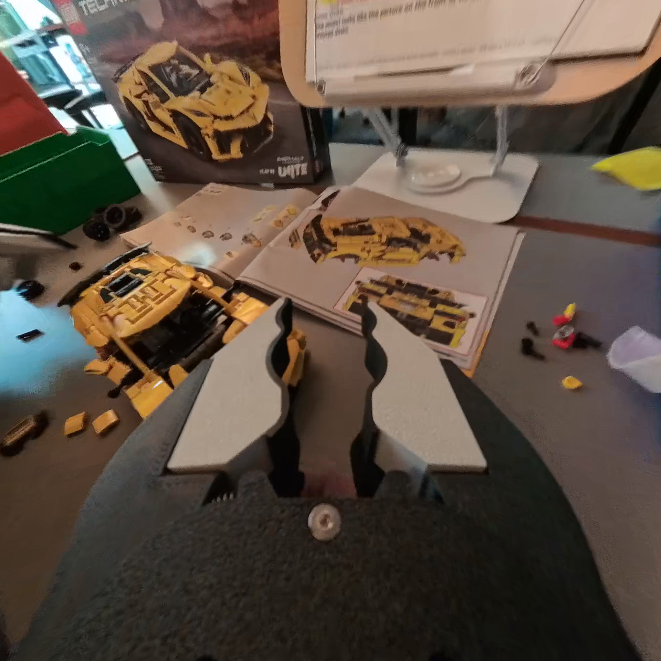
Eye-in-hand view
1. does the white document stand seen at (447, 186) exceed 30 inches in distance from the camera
nope
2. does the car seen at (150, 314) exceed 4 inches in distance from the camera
yep
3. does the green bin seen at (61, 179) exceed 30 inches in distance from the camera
nope
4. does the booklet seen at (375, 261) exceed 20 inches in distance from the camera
nope
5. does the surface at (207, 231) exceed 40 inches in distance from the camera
nope
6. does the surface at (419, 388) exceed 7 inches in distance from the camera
nope
